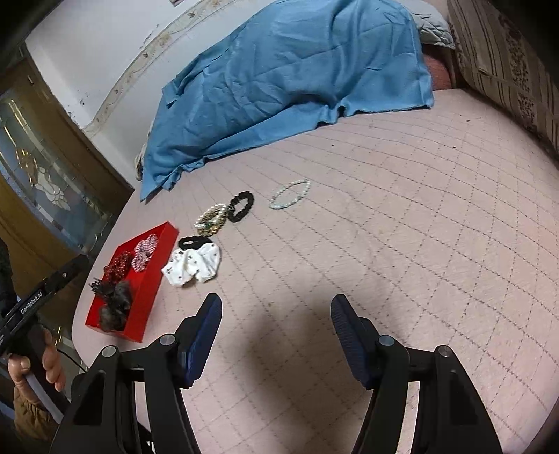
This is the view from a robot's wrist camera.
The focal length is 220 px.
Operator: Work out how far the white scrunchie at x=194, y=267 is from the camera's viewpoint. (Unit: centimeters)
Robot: 26.7
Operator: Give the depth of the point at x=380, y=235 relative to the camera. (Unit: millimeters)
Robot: 204
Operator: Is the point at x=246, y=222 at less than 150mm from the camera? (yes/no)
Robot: no
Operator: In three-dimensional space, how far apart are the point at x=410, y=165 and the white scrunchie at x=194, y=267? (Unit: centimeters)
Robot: 32.2
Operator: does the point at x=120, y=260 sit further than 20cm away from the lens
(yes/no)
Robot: yes
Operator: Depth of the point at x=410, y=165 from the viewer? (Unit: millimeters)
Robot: 235
